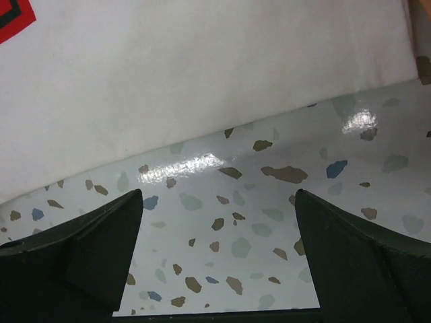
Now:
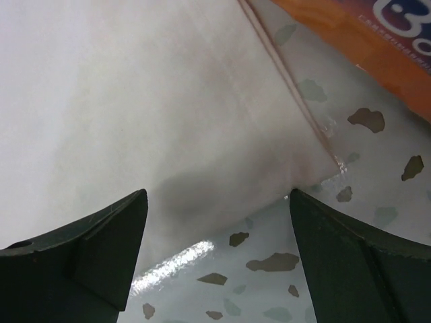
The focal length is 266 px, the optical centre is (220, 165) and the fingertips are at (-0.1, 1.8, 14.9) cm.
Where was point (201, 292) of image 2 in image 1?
[217, 179]
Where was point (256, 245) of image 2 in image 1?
[275, 155]
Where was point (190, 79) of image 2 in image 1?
out of view
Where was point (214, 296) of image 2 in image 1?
[227, 186]
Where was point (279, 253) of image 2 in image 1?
[292, 167]
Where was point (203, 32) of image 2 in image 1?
out of view
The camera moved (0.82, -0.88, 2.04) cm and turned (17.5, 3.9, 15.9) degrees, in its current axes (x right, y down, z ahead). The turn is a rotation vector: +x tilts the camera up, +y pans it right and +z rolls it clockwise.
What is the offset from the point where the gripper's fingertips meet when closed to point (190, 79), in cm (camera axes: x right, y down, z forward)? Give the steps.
Match in image 1: out of view, so can't triangulate
Depth by eye ~ 15.1 cm
Right of the camera = (x - centre x) * depth / focal length = (190 - 220) * 15.1 / 266 = -1.7 cm
Down from the camera = (y - centre y) * depth / focal length = (79 - 165) * 15.1 / 266 = -4.9 cm
Offset = (right, down, depth) - fingertips = (-1.7, -4.9, 15.1) - (-0.1, 1.8, 14.9) = (-1.6, -6.7, 0.2) cm
If I closed now, would that point be between the fingertips? no
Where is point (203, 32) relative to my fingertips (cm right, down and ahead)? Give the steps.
Match in image 1: out of view, so can't triangulate
Depth by eye ~ 14.7 cm
Right of the camera = (x - centre x) * depth / focal length = (203 - 220) * 14.7 / 266 = -0.9 cm
Down from the camera = (y - centre y) * depth / focal length = (32 - 165) * 14.7 / 266 = -7.3 cm
Offset = (right, down, depth) - fingertips = (-0.9, -7.3, 14.7) - (-0.1, 1.8, 14.9) = (-0.8, -9.1, -0.2) cm
If I closed now, would that point be between the fingertips? no
